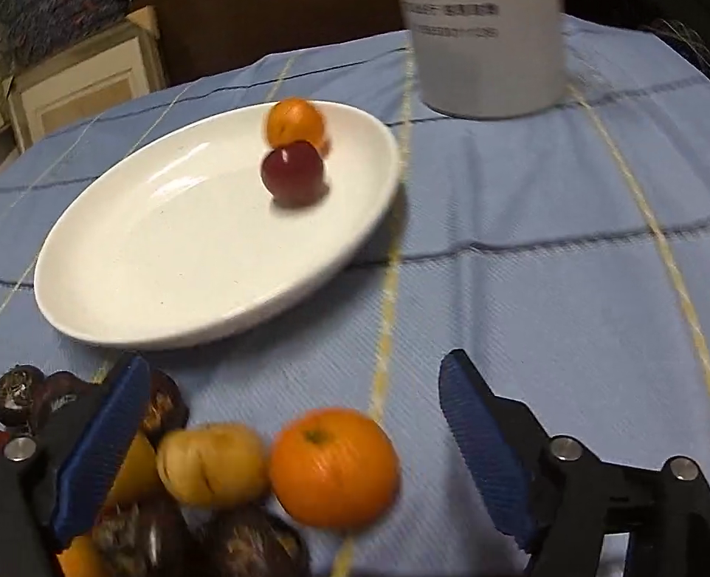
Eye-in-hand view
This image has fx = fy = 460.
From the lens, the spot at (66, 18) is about 41.1 inches away.
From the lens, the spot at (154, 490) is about 5.9 inches away.
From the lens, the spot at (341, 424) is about 5.9 inches away.
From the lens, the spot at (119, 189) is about 13.2 inches away.
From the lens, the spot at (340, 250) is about 8.1 inches away.
